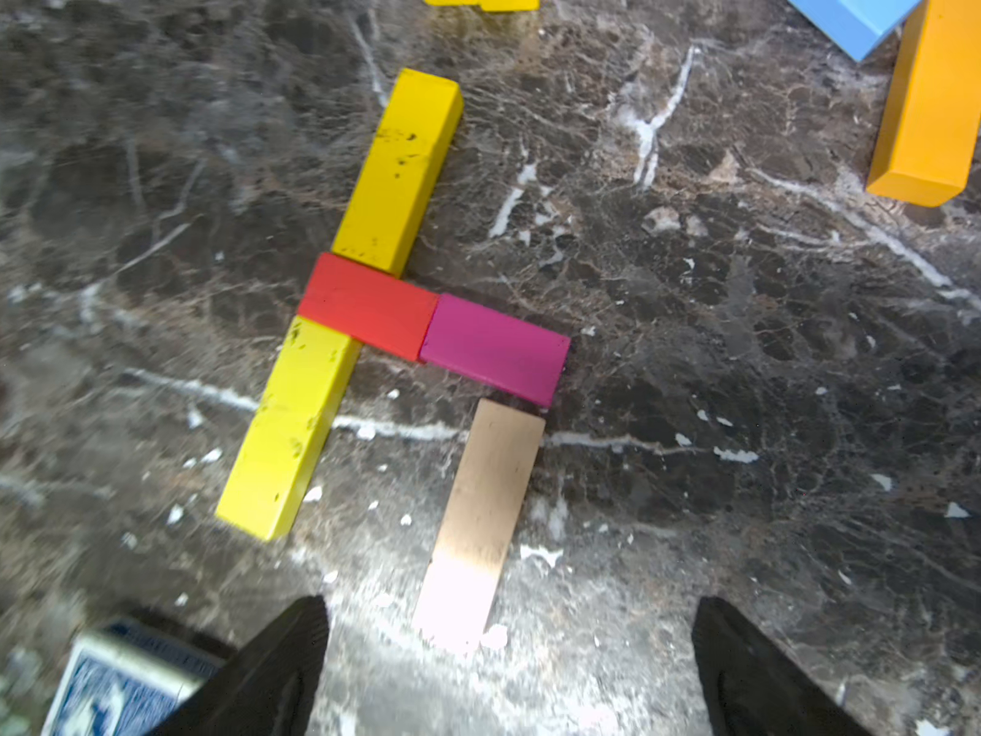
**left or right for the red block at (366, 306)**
Left

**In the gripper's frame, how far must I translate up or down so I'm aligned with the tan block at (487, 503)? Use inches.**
1.2 inches down

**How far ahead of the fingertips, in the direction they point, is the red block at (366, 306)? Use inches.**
4.5 inches

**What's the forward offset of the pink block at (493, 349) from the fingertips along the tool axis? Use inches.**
3.9 inches

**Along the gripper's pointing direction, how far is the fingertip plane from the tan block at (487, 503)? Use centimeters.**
6.8 centimeters

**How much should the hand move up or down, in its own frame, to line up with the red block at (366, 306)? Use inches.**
1.3 inches up

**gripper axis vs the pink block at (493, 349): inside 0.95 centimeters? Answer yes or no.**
No

